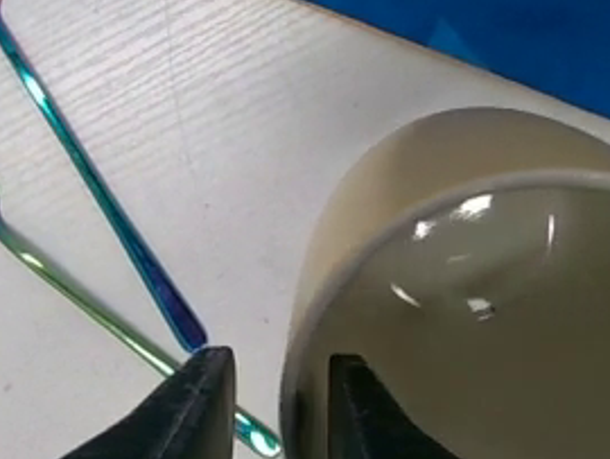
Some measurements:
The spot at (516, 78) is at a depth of 33.8 centimetres.
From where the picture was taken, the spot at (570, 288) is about 20.6 centimetres away.
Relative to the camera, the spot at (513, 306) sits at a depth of 21.5 centimetres.
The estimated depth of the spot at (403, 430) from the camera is 11.6 centimetres.
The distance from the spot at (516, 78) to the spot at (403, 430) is 24.7 centimetres.
